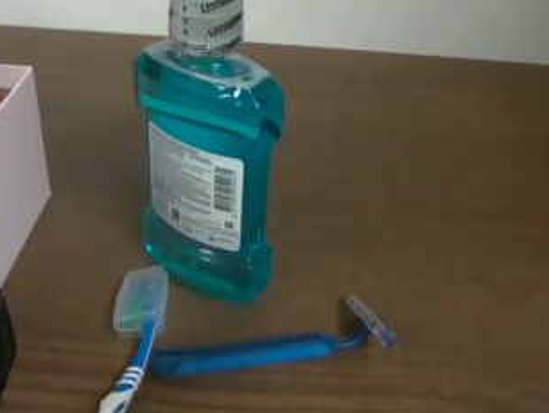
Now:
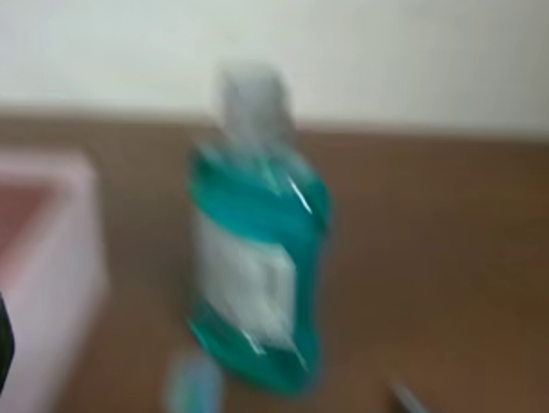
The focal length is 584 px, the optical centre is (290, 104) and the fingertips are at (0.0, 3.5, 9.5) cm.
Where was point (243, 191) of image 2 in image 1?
[192, 91]
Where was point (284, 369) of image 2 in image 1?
[233, 275]
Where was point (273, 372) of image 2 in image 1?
[222, 279]
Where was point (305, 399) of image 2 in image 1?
[256, 307]
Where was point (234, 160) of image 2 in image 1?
[184, 61]
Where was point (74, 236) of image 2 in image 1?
[13, 144]
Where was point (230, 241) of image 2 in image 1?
[177, 145]
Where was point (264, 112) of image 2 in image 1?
[219, 13]
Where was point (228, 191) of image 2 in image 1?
[177, 91]
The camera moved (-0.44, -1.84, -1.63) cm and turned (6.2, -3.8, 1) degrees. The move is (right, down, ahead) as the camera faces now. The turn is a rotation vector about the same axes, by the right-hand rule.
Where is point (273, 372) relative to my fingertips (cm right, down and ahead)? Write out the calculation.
In image 1: (222, 279)
Lens distortion: small
Without the rotation = (222, 279) rotated by (-6.2, 3.8, -1) degrees = (263, 350)
Shift in y = 350 - 372 = -22 px
Pixels from centre = 350 - 104 = 246 px
Depth = (focal length × move down - pixels from centre × move ahead) / shift = (584 × (-1.84) - 246 × (-1.63)) / (-22) = (-1074.56 - (-400.98)) / (-22) = -673.58 / (-22) = 30.6 cm
Right of the camera ≈ -0.9 cm
Down from the camera ≈ 14.2 cm
Offset = (right, down, depth) - fingertips = (-0.9, 14.2, 30.6) - (0.0, 3.5, 9.5) = (-0.9, 10.7, 21.1) cm
Would closing now pinch that exact spot? no
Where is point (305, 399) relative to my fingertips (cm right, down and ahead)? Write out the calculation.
In image 1: (256, 307)
Lens distortion: small, but there's too little parallax to triangulate reliably
Depth by eye ≈ 31.5 cm
Right of the camera ≈ 0.8 cm
Down from the camera ≈ 16.1 cm
Offset = (right, down, depth) - fingertips = (0.8, 16.1, 31.5) - (0.0, 3.5, 9.5) = (0.8, 12.6, 22.0) cm
Would closing now pinch that exact spot? no
